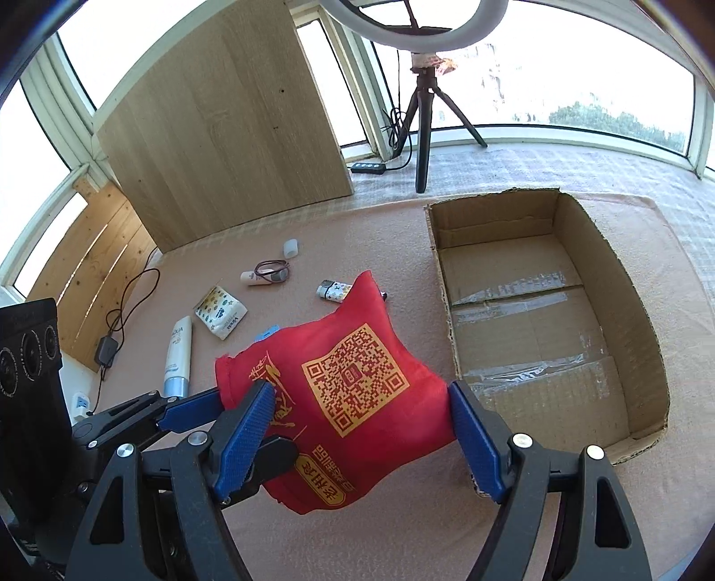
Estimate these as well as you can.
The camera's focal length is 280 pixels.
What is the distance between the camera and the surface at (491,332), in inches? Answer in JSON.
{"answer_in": 9.2}

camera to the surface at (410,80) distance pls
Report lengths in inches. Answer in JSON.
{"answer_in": 13.8}

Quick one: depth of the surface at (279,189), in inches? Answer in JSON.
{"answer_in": 17.4}

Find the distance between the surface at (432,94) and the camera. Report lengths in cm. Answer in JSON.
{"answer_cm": 30.1}

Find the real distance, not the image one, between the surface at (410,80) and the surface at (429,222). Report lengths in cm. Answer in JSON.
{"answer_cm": 33.5}

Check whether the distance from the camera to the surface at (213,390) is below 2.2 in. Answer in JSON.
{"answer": false}

